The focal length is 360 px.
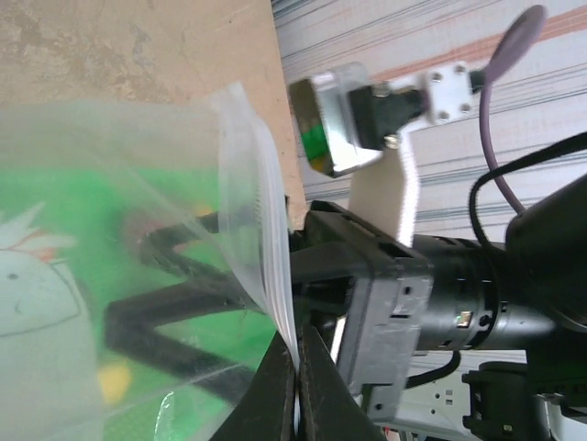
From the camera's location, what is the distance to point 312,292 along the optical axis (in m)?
0.13

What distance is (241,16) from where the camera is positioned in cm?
67.5

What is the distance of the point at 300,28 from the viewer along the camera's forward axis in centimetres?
82.2

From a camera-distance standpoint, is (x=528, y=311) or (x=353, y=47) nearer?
(x=528, y=311)

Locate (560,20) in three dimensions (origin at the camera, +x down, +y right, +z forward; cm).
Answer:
(-33.0, 45.4, 59.4)

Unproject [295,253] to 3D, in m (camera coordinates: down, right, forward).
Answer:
(0.013, 0.002, 0.135)

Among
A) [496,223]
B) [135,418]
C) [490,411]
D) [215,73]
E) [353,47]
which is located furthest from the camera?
[353,47]

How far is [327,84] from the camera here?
5.33 inches

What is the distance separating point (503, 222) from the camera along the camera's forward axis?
0.67 m

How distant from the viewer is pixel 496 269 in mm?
162

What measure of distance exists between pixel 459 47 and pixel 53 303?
2.489ft

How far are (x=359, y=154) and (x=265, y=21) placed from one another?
72.7 centimetres

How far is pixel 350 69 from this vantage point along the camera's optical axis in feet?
0.45

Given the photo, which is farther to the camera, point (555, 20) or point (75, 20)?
point (555, 20)

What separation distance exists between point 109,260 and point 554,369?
363 millimetres

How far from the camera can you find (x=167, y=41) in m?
0.51

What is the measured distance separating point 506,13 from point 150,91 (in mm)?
627
